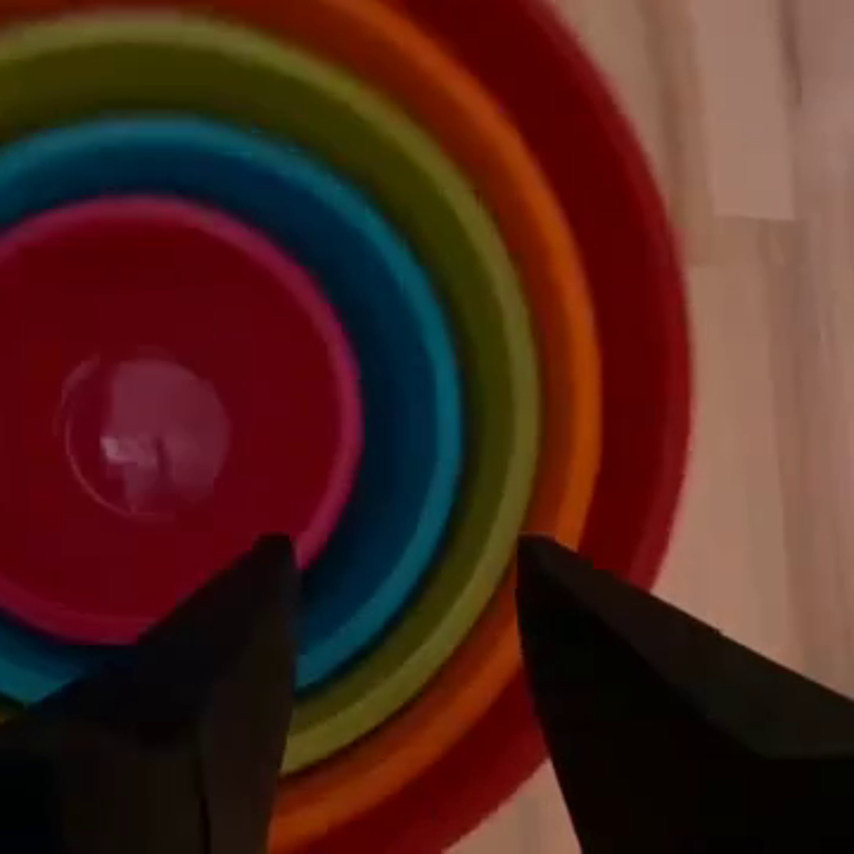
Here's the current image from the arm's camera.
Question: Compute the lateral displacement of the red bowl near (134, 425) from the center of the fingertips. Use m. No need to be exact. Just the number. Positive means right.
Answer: -0.06

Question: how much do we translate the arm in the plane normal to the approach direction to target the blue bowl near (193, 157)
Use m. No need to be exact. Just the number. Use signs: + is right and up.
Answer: -0.05, 0.05

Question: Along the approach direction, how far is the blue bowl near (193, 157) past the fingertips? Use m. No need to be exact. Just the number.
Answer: 0.12

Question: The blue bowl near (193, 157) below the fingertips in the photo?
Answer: no

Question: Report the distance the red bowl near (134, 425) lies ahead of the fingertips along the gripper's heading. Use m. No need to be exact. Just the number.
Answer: 0.10

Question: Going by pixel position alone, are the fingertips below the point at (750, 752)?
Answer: no

